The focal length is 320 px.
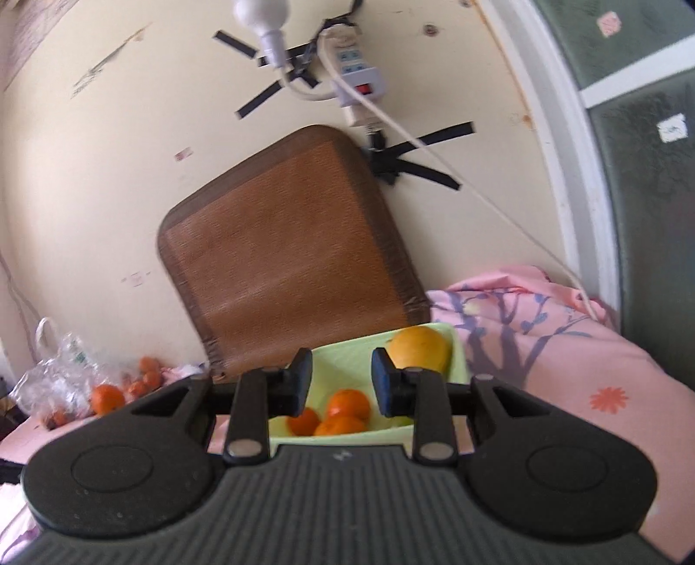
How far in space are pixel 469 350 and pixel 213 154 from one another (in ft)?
1.559

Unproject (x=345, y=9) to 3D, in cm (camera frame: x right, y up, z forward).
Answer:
(1.1, 44.1, 39.7)

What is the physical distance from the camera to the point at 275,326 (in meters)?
0.503

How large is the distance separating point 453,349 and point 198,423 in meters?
0.242

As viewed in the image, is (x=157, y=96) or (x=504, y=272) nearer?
(x=504, y=272)

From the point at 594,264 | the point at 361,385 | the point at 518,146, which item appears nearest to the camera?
the point at 361,385

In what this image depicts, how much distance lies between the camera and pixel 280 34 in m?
0.346

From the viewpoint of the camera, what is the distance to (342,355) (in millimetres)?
353

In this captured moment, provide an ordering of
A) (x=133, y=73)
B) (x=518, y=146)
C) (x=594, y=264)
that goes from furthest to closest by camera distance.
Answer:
(x=133, y=73) → (x=518, y=146) → (x=594, y=264)

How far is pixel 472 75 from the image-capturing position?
0.397 m

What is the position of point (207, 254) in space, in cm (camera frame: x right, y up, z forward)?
(-21.6, 3.9, 50.5)

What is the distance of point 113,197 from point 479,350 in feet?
2.249

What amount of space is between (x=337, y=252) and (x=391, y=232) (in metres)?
0.081

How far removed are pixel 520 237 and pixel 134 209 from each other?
679mm

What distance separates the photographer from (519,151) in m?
0.413

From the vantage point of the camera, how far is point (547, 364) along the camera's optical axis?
242 mm

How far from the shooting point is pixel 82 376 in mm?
506

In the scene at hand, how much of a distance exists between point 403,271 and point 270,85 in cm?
35.8

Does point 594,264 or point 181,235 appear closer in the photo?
point 594,264

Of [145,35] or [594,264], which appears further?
[145,35]

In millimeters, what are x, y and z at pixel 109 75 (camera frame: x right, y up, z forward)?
(-502, 445, 470)

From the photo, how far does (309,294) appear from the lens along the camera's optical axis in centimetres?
48.2

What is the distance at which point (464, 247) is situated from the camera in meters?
0.457
